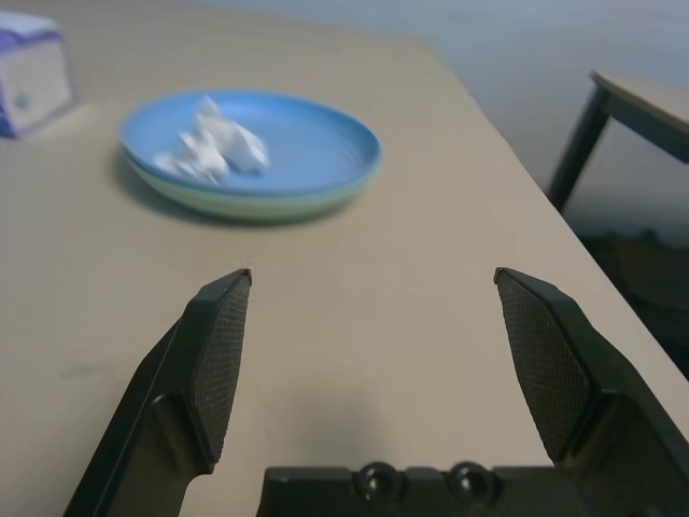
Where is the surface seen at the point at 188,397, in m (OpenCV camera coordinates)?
(-0.028, 0.026, 0.079)

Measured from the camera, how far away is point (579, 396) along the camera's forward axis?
0.082 m

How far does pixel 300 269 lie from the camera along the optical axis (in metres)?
0.269

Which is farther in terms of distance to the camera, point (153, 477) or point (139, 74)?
point (139, 74)

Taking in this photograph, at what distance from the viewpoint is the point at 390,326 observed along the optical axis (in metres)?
0.241

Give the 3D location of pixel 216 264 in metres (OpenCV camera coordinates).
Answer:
(-0.073, 0.004, 0.259)

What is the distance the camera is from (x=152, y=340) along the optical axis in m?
0.207

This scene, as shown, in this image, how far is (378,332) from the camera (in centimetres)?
23.7

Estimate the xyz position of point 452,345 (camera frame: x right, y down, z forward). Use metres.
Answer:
(0.065, 0.049, 0.238)

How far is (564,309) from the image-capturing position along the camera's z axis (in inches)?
3.84

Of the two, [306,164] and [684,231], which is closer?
[306,164]

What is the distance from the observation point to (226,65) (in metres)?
0.595

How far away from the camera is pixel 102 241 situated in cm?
25.8

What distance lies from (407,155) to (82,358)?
1.140 feet

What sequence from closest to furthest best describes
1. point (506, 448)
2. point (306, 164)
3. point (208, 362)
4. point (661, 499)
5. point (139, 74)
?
point (661, 499) < point (208, 362) < point (506, 448) < point (306, 164) < point (139, 74)

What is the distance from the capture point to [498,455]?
18.8cm

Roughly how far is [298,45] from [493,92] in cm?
58.5

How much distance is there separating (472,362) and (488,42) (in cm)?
104.1

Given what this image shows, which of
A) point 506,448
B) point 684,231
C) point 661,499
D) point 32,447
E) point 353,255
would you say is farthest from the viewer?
point 684,231

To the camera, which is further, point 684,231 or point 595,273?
point 684,231

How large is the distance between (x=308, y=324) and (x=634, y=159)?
1347mm

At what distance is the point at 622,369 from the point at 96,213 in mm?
298

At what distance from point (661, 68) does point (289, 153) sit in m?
1.165
